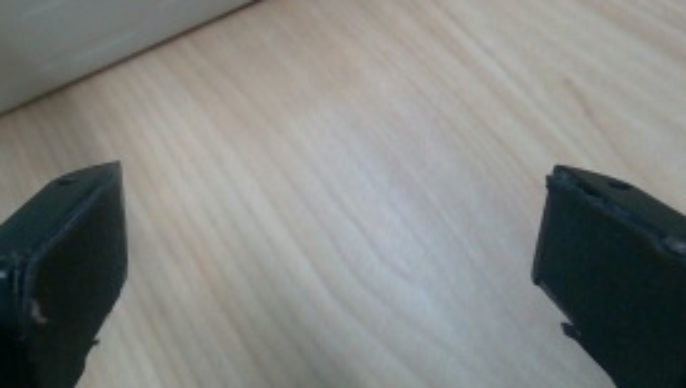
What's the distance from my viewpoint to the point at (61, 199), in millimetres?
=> 77 mm.
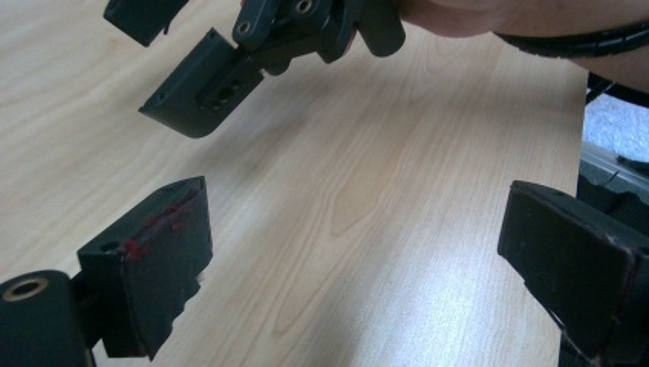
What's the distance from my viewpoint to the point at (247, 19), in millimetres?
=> 104 mm.
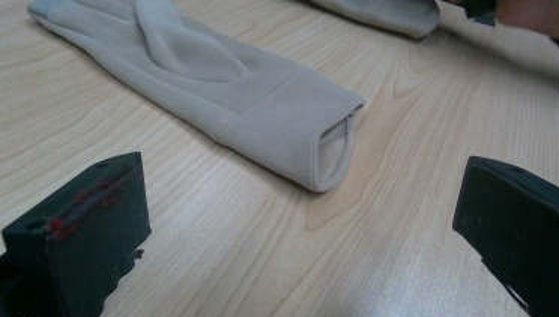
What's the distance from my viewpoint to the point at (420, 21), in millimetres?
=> 287 mm.
